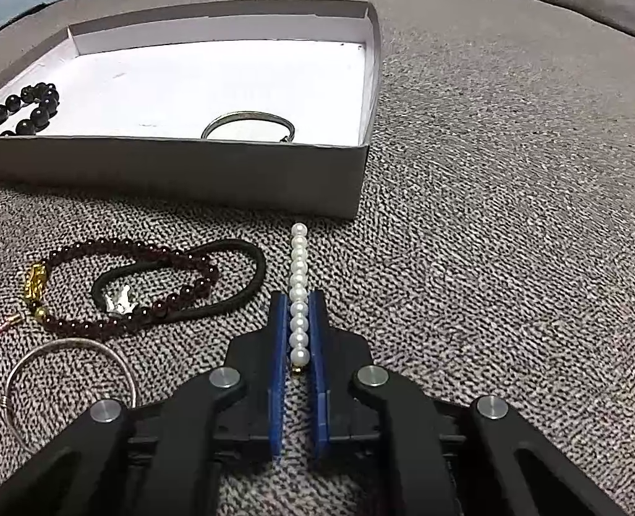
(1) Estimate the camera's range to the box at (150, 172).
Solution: 0.142 meters
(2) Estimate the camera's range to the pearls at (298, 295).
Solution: 0.120 meters
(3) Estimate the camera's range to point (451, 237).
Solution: 0.143 meters
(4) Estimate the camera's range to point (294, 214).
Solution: 0.153 meters
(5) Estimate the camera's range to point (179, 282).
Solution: 0.132 meters
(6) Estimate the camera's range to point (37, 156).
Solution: 0.142 meters
